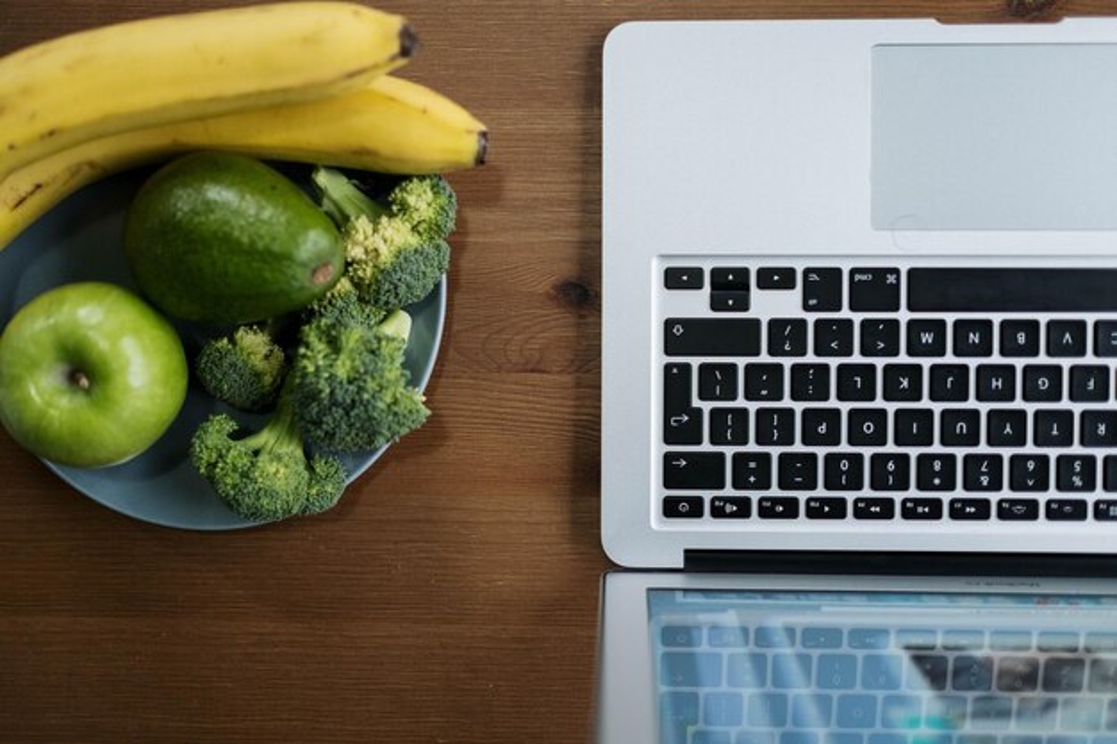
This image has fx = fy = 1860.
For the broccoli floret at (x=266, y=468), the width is 0.064 m.
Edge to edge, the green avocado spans 0.065 m.
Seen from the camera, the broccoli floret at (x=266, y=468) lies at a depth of 0.748 m.
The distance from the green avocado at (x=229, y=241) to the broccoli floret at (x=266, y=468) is 0.096 m.
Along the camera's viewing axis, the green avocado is 0.715 m out.
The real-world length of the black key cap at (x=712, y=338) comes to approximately 0.039 m.
